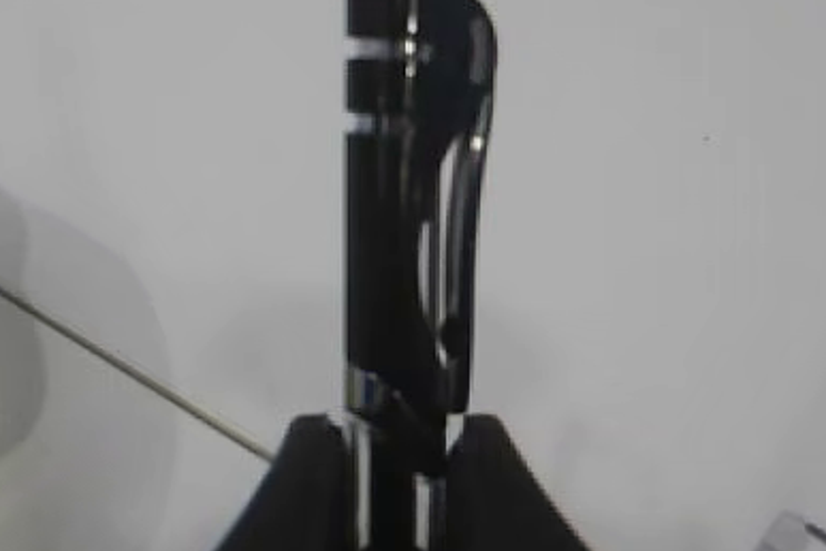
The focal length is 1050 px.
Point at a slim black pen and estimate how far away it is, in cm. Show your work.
Position in the image: (421, 65)
Opposite edges: (346, 295), (472, 298)
Span in the image = sqrt((472 - 346)**2 + (298 - 295)**2) = 126 px
Physical span ~ 1.3 cm
Distance from the camera = focal length * physical span / span in the image = 1050 * 1.3 / 126 = 10.8 cm
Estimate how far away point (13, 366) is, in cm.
30.9
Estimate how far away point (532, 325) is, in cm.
33.0
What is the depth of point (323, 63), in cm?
41.1
